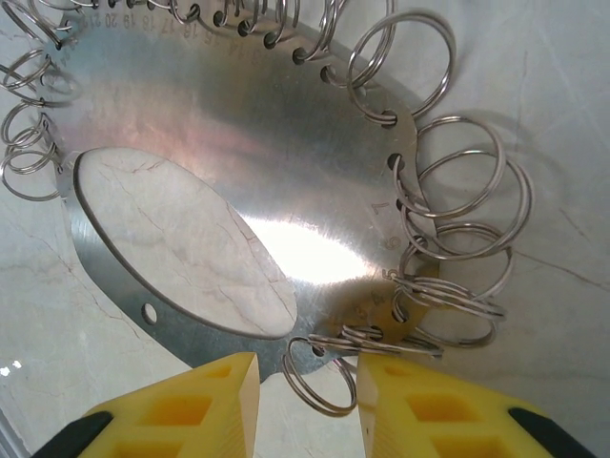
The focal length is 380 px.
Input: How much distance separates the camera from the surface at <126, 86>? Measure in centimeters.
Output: 13.2 cm from the camera.
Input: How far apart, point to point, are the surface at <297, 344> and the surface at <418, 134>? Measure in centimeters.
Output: They're about 6.8 cm apart.
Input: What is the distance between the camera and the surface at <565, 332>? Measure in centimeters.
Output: It's roughly 7.7 cm from the lens.
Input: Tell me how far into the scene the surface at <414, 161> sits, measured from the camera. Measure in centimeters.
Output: I'd estimate 8.6 cm.
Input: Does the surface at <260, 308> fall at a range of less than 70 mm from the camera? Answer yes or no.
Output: no
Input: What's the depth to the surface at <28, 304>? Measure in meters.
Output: The camera is 0.201 m from the surface at <28, 304>.
